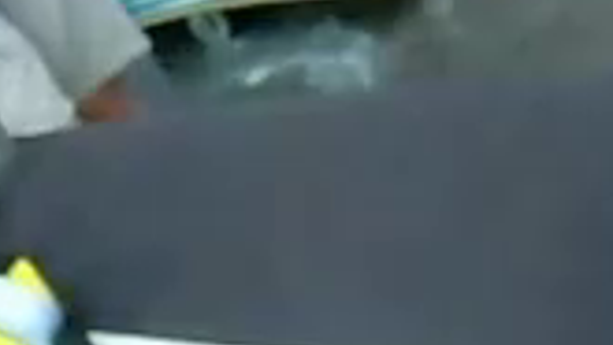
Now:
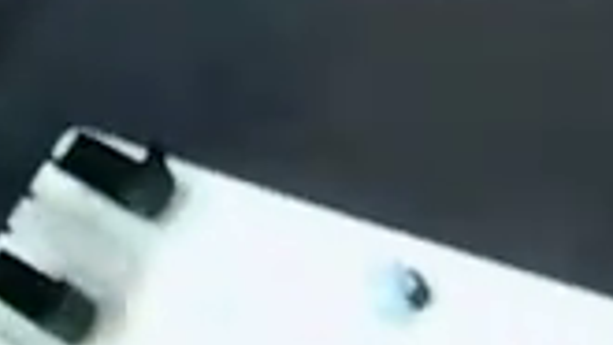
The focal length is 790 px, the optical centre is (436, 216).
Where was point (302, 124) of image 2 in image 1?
[183, 288]
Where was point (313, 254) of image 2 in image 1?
out of view
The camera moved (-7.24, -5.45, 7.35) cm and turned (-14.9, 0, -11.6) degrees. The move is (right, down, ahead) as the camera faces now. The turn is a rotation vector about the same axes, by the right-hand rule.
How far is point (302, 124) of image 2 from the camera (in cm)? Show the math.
Same point in image 1: (183, 288)
Lens distortion: too large to triangulate
Depth by eye ≈ 31.8 cm
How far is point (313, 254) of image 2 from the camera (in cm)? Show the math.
Same point in image 1: out of view, so can't triangulate
Depth by eye ≈ 27.7 cm
